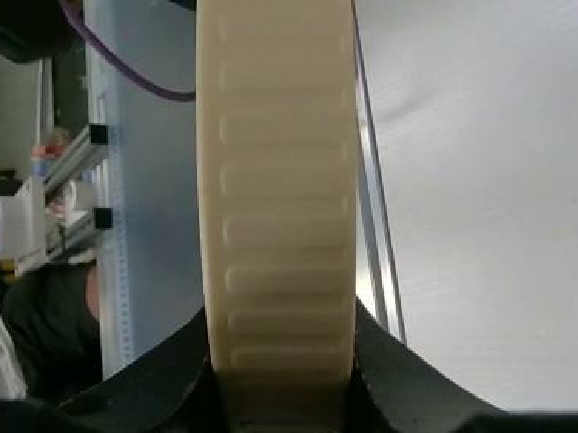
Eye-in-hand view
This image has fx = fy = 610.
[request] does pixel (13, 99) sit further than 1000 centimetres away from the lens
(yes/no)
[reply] no
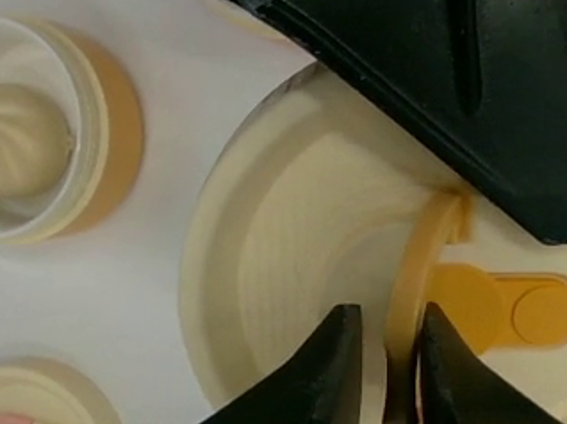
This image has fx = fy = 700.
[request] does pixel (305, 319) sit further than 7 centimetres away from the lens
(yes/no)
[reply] yes
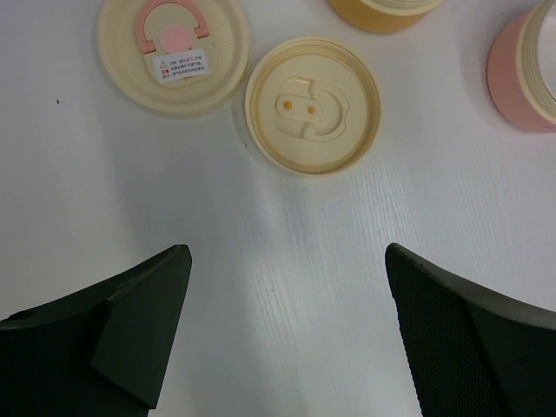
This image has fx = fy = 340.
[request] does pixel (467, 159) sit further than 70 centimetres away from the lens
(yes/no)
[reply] no
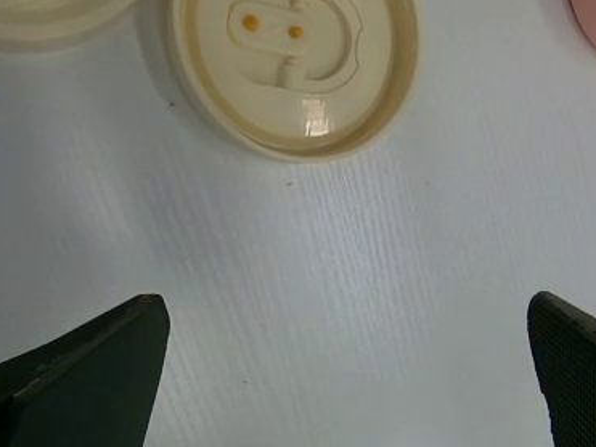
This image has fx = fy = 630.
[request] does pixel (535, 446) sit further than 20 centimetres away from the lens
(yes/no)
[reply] yes
